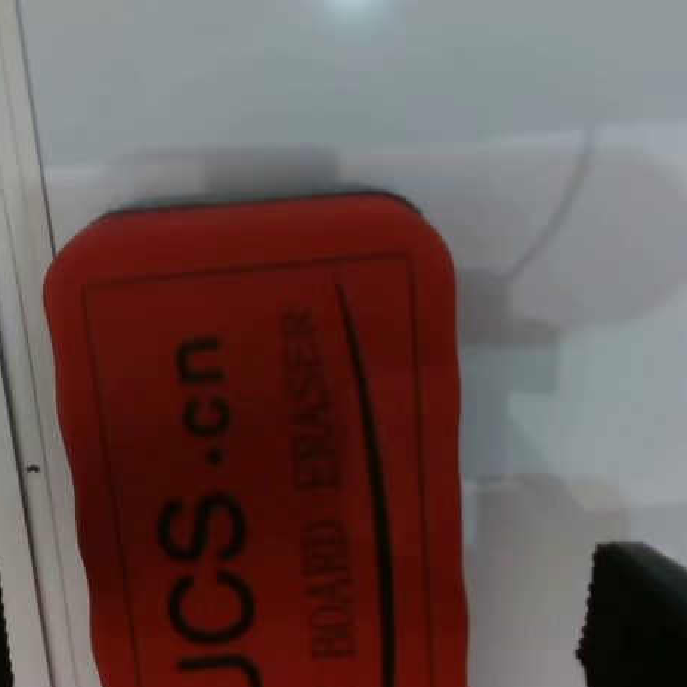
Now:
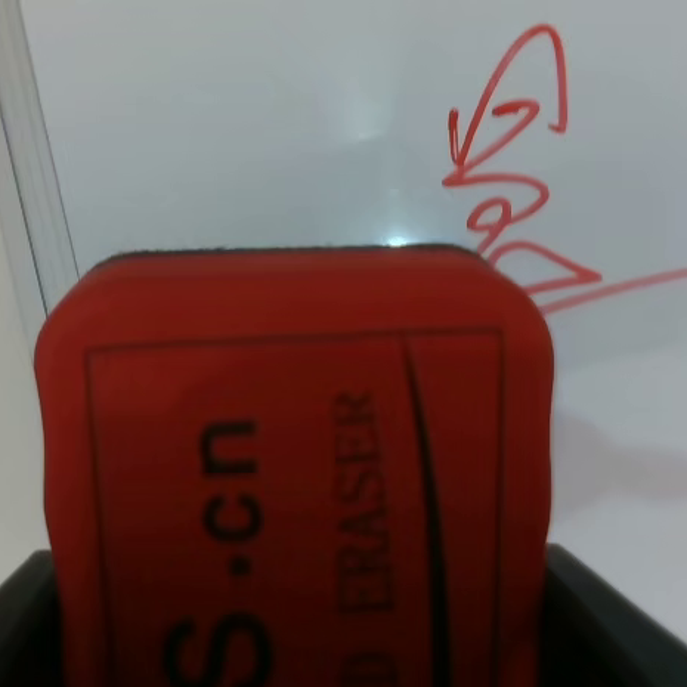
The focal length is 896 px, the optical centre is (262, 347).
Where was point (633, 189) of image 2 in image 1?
out of view
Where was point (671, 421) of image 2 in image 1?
out of view
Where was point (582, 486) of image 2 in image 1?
out of view
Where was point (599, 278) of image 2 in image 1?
out of view
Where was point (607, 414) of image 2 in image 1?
out of view
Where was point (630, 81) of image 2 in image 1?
out of view
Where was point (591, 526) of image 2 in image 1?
out of view
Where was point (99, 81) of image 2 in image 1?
out of view
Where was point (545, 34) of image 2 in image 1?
out of view
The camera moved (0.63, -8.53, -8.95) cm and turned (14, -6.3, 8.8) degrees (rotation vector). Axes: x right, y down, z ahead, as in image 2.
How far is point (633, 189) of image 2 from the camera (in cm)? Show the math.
In image 1: out of view, so can't triangulate
Depth ≈ 22.7 cm
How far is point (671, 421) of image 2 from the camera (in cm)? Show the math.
In image 1: out of view, so can't triangulate
Depth ≈ 22.7 cm
